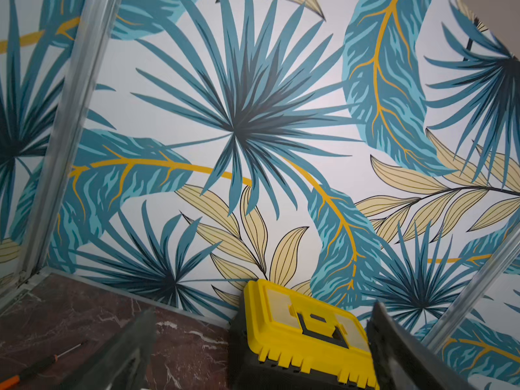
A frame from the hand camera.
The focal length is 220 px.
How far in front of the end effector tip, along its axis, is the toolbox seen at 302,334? Approximately 8.8 in.
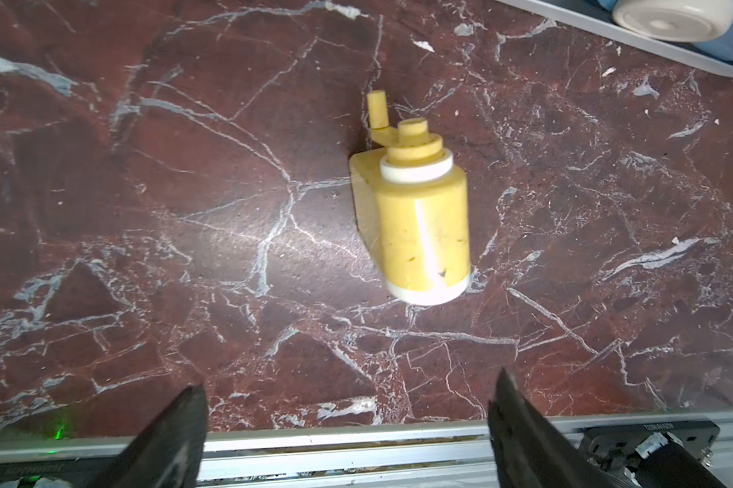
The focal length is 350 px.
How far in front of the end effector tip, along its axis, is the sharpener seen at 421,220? Approximately 3.0 in.
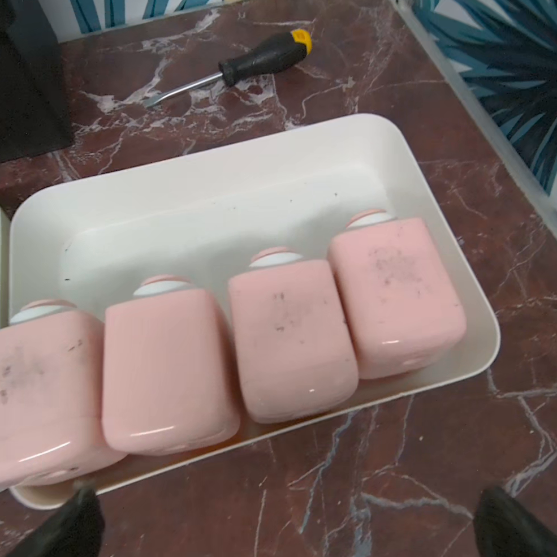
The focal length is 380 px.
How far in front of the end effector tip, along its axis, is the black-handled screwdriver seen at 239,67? Approximately 12.9 in.
